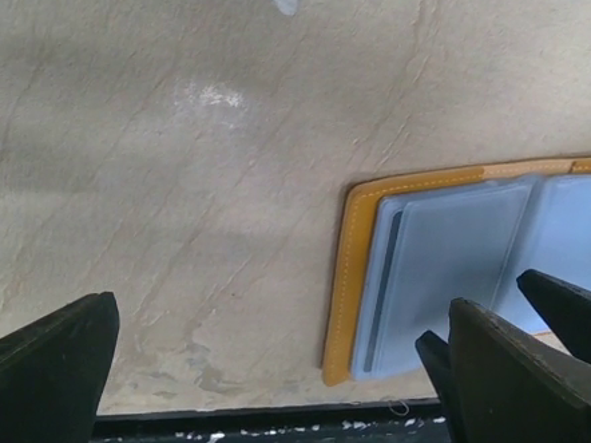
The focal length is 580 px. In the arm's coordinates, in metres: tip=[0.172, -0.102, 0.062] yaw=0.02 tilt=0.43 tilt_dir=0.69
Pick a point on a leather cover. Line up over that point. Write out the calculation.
Leather cover: pixel (383, 197)
Where the gripper would land: (228, 197)
Gap right in the picture ≈ 0.056 m
Gap up in the picture ≈ -0.008 m
Picture right, in the arm's axes = (cos(yaw), sin(yaw)) = (cos(0.02), sin(0.02)) = (1.000, 0.020)
Picture up, in the arm's axes = (-sin(yaw), cos(yaw)) = (-0.020, 1.000)
Move = gap right × picture right + gap up × picture up = 0.056 × (1.000, 0.020) + (-0.008) × (-0.020, 1.000) = (0.056, -0.007) m
New position = tip + move = (0.172, -0.102) + (0.056, -0.007) = (0.228, -0.109) m
Distance to move = √(0.056² + (-0.007)²) = 0.056 m
Lined up to begin with (within 0.02 m)? 0.056 ≥ 0.02, so no
